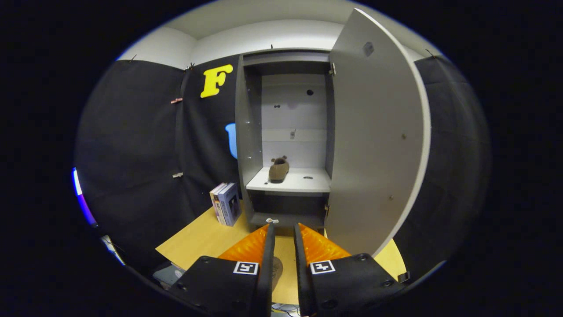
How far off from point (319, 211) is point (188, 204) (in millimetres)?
1057

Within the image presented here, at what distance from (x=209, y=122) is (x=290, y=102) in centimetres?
64.3

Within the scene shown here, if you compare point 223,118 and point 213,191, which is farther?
point 223,118

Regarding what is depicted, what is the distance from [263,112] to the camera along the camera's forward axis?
73.7 cm

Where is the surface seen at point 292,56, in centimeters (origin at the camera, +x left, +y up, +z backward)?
(-2.8, 46.9, -39.5)

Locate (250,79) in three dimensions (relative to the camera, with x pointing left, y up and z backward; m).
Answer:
(0.155, 0.428, -0.523)

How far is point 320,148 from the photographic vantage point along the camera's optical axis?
2.466ft

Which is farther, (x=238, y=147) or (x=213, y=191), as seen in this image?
(x=213, y=191)

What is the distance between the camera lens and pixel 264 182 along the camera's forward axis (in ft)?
1.943

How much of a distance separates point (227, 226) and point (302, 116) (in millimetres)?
813

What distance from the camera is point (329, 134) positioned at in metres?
0.659

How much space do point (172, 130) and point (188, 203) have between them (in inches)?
28.22

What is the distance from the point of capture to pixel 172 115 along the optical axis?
84.2 cm

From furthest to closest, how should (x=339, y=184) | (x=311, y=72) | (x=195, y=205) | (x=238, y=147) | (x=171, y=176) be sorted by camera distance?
(x=195, y=205)
(x=171, y=176)
(x=311, y=72)
(x=238, y=147)
(x=339, y=184)

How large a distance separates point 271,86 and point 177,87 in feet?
2.988

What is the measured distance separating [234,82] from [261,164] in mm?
721

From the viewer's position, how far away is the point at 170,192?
0.847 meters

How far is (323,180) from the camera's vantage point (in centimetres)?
60.2

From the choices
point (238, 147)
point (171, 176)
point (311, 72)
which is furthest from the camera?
point (171, 176)

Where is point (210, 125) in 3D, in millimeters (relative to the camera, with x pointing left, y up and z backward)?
(552, 329, -940)

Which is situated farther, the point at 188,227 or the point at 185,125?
the point at 185,125

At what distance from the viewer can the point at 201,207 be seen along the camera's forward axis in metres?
1.057

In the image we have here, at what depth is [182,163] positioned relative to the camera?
963 mm
